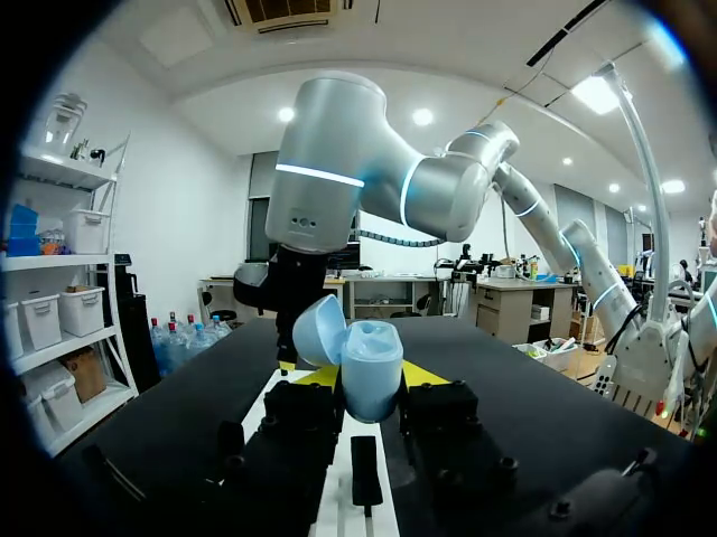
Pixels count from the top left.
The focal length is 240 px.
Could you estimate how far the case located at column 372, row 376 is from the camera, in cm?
9.0
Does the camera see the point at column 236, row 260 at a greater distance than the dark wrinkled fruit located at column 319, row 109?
Dark wrinkled fruit not visible.
